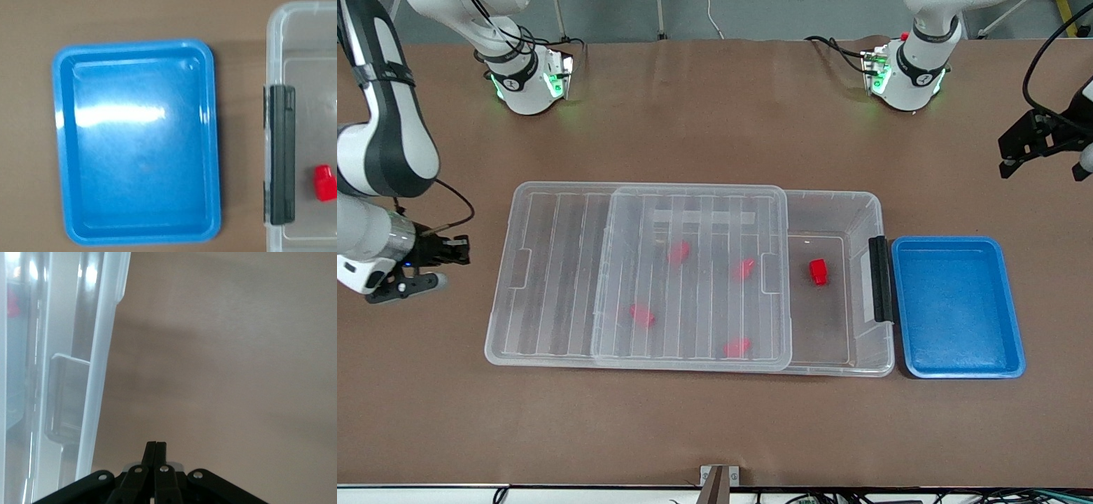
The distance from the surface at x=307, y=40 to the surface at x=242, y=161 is 219 mm.
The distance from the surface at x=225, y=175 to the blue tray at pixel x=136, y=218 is 170 mm.
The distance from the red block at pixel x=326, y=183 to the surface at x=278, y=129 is 190 mm.
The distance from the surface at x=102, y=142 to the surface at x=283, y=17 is 362 mm.
